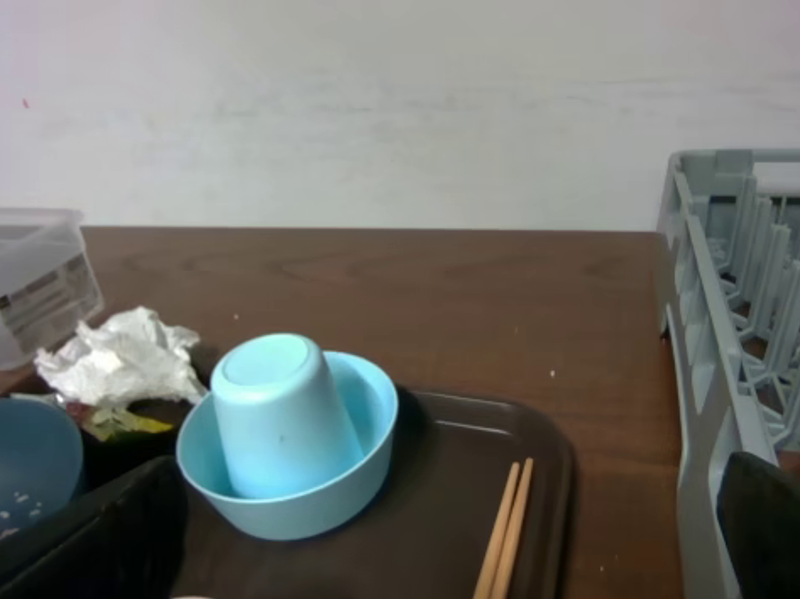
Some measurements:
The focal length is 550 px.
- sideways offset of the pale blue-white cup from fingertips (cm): 7.4 left
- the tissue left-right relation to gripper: left
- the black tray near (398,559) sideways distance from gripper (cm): 2.2 left
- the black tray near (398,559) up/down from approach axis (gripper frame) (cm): 15.9 down
